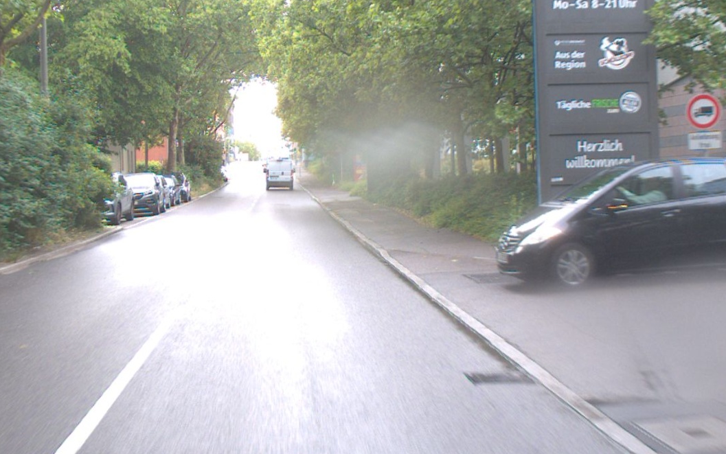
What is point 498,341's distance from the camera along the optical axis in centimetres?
1070

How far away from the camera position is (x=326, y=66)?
133 ft

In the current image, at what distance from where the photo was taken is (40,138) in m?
19.7

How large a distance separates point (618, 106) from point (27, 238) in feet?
39.8

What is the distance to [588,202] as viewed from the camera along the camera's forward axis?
14.4m

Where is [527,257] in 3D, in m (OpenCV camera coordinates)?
(2.09, 0.37, 14.31)

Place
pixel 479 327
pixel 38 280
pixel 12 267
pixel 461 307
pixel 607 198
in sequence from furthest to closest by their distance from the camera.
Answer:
pixel 12 267 → pixel 38 280 → pixel 607 198 → pixel 461 307 → pixel 479 327

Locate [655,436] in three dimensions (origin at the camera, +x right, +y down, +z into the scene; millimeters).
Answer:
(1745, 1192, 6794)

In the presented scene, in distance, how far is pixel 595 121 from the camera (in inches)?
847

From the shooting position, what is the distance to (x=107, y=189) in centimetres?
2882

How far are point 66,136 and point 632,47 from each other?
11.3 meters

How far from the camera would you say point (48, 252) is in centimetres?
2171

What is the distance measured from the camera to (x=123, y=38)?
2263 inches

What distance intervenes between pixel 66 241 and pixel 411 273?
33.4ft

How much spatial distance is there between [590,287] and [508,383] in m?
5.85

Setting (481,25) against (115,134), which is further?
(115,134)

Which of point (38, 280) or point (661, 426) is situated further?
point (38, 280)

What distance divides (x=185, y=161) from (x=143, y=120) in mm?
12901

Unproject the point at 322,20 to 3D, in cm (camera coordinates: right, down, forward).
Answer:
(-127, -621, 3472)

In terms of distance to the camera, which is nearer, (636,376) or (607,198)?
(636,376)

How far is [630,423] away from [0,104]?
14.2m

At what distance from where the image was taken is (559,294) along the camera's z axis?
13.7 m

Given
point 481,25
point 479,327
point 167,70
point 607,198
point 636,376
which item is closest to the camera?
point 636,376
